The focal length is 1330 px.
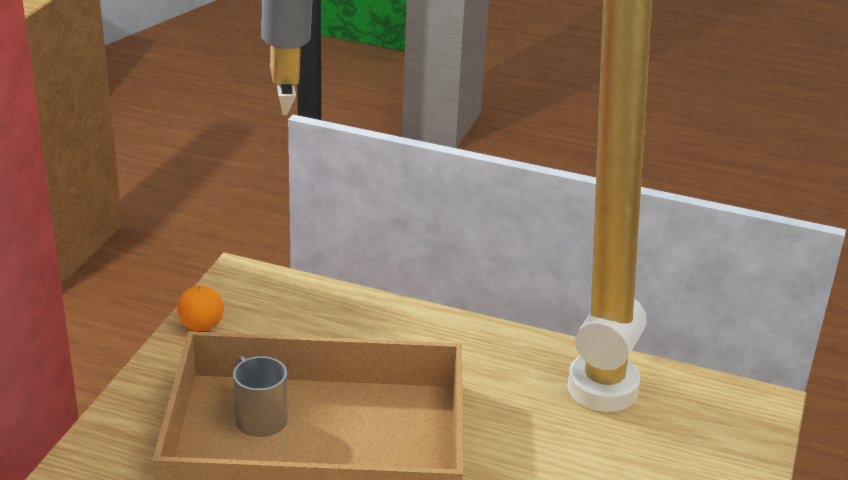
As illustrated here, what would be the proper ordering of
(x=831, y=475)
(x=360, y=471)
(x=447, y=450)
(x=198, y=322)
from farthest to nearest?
(x=831, y=475) → (x=198, y=322) → (x=447, y=450) → (x=360, y=471)

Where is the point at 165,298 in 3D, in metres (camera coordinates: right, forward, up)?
(-0.692, 3.571, -0.157)

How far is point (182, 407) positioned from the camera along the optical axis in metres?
1.784

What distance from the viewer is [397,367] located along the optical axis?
186.5 cm

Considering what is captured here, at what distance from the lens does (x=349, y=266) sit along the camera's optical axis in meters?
2.439

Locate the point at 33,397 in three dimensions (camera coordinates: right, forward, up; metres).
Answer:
(-0.680, 2.322, -0.274)

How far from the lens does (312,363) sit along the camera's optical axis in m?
1.864

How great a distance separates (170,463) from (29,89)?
0.762 m

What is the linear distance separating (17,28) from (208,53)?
110.76 inches

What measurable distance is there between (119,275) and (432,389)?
1.969 m

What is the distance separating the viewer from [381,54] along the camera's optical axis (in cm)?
487.5

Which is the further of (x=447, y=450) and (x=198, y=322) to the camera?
(x=198, y=322)

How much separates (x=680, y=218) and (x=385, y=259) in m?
0.548

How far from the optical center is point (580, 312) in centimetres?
231.8

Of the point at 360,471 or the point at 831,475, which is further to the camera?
the point at 831,475

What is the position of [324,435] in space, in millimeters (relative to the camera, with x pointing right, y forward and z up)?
(-133, 1787, -262)

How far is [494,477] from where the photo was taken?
1737 millimetres

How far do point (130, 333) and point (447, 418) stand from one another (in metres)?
1.795

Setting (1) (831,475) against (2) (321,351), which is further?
(1) (831,475)

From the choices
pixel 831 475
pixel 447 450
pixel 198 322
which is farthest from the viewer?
pixel 831 475

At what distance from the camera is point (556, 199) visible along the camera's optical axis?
221.6cm

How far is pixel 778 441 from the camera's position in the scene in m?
1.819

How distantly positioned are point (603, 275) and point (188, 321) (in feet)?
2.005
